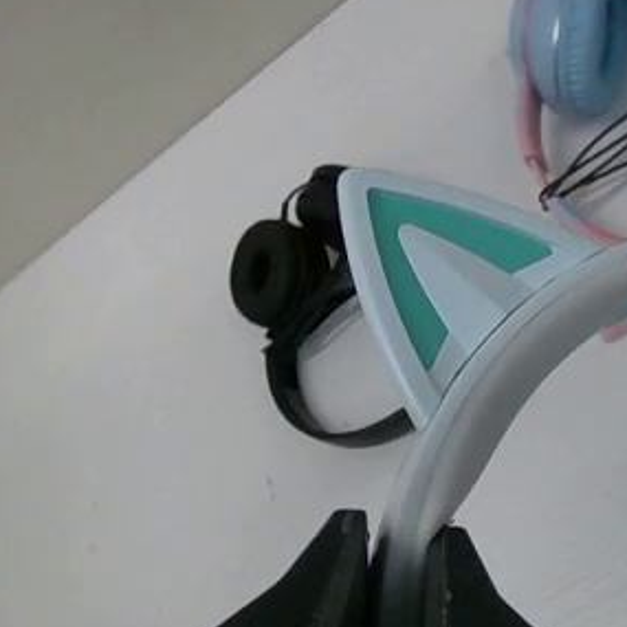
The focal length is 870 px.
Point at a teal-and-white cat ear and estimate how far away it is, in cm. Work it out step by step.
Position in the image: (447, 260)
Edges: (344, 172), (496, 325)
Span in the image = sqrt((496 - 344)^2 + (325 - 172)^2) = 216 px
True span: about 4.1 cm
Depth = focal length * true span / span in the image = 870 * 4.1 / 216 = 16.5 cm
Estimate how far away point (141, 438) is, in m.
0.609
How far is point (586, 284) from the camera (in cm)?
15.6
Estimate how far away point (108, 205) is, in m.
0.703
